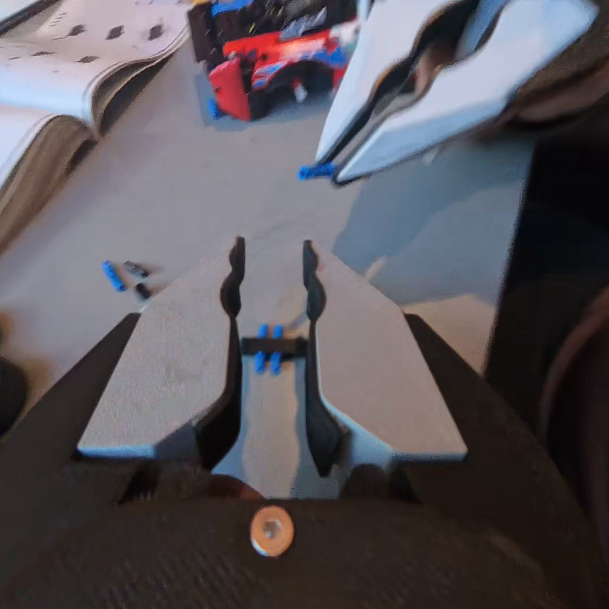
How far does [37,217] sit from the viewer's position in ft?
0.792

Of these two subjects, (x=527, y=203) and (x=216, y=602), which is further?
(x=527, y=203)

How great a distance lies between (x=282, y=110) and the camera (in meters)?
0.289

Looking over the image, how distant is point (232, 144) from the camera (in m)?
0.272

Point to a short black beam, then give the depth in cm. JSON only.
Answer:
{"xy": [271, 346], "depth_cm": 18.5}

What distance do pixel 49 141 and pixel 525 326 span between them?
371mm

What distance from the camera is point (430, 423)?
72 mm

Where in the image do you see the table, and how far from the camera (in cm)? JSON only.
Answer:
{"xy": [170, 181], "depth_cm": 25.5}

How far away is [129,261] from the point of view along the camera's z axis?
8.73 inches

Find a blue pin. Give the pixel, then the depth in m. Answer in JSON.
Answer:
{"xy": [313, 171], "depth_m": 0.136}

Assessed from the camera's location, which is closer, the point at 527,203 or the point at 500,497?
the point at 500,497

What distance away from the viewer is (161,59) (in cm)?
32.6

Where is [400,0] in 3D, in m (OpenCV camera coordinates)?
(0.036, -0.116, 0.132)

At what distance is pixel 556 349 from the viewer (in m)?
0.277

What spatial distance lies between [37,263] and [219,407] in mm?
224

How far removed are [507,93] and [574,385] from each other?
0.622ft

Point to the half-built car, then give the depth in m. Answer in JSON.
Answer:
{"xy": [274, 59], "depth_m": 0.250}

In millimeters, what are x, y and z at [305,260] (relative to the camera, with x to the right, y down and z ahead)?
(-1, -16, 125)

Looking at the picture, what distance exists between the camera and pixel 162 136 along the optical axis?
0.919 feet
